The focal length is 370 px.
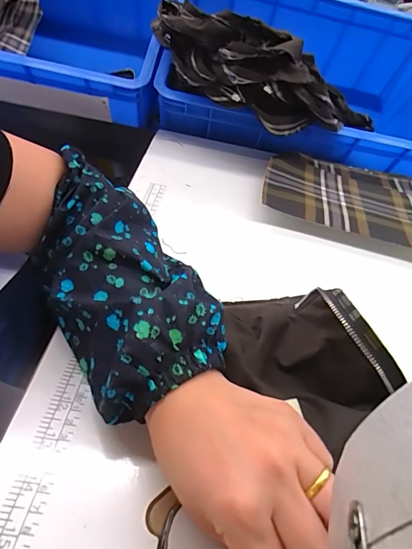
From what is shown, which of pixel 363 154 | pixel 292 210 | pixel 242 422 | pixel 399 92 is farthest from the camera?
pixel 399 92

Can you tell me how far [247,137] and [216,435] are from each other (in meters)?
0.517

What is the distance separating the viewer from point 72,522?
0.237m

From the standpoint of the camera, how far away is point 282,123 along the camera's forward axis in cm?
51.3

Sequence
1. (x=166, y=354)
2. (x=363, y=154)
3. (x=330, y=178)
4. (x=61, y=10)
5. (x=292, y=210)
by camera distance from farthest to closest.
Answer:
(x=61, y=10)
(x=363, y=154)
(x=330, y=178)
(x=292, y=210)
(x=166, y=354)

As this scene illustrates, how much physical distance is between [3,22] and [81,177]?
557mm

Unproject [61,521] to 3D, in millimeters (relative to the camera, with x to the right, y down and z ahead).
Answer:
(-83, 142, 237)

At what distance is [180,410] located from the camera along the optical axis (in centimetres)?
23.3

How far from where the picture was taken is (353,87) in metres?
0.879

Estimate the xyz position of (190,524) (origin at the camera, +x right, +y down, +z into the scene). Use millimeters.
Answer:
(-8, 151, 243)

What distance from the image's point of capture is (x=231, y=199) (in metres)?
0.504

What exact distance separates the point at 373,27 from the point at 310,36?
13.6 centimetres

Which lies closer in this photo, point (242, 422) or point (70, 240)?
point (242, 422)

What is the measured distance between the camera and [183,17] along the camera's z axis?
0.505 meters

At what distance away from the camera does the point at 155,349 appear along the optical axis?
241mm

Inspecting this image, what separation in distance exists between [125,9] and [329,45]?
18.02 inches

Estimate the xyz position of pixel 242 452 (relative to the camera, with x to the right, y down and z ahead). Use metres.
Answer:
(0.020, 0.091, 0.202)

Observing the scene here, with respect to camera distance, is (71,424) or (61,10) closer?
(71,424)

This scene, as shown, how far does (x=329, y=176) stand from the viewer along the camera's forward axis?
1.819ft

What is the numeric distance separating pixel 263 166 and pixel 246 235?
0.171 m

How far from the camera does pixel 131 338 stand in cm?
24.1

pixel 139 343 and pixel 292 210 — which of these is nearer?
pixel 139 343

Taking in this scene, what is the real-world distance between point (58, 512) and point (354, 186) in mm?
522
